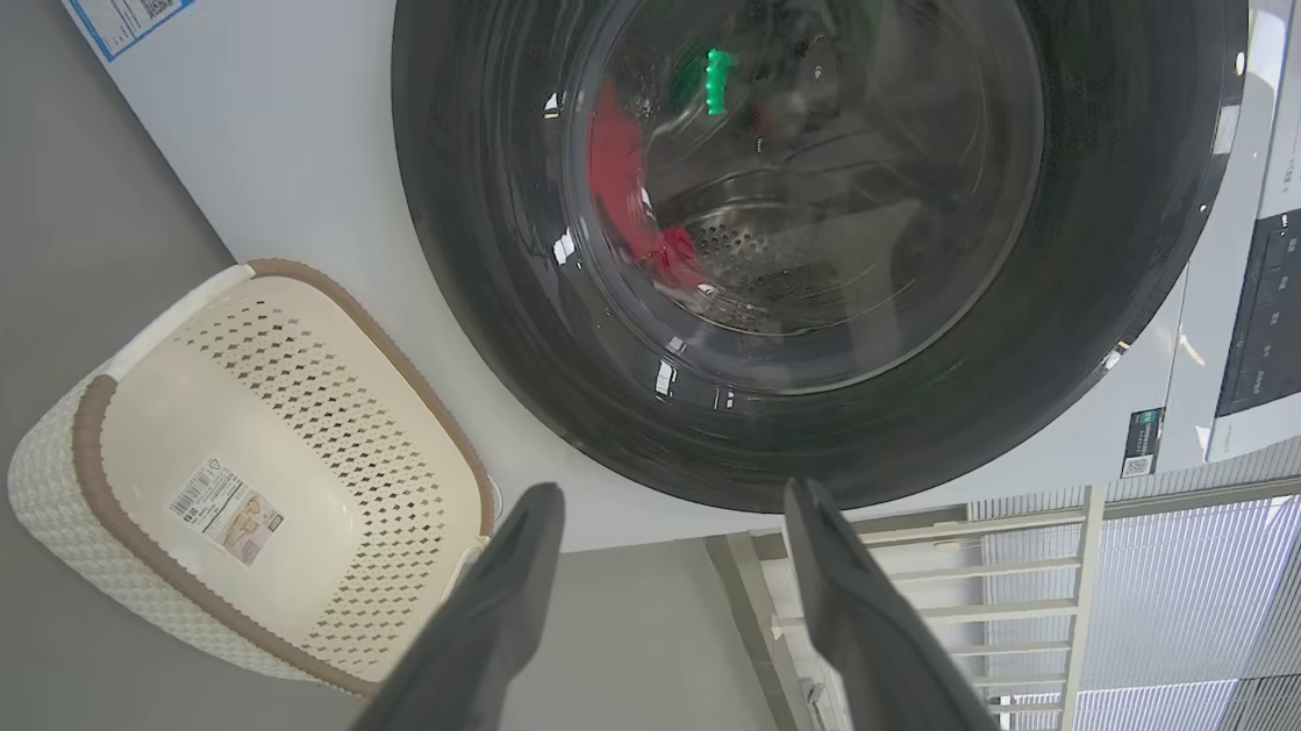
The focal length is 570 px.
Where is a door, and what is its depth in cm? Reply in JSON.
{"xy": [487, 292], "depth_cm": 39.2}
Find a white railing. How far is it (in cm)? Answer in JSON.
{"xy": [1034, 606], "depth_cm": 147.7}
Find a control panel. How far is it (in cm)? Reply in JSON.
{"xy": [1289, 303], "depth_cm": 35.0}
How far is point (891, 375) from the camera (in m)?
0.40
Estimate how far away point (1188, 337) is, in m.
0.37
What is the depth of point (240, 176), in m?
0.41
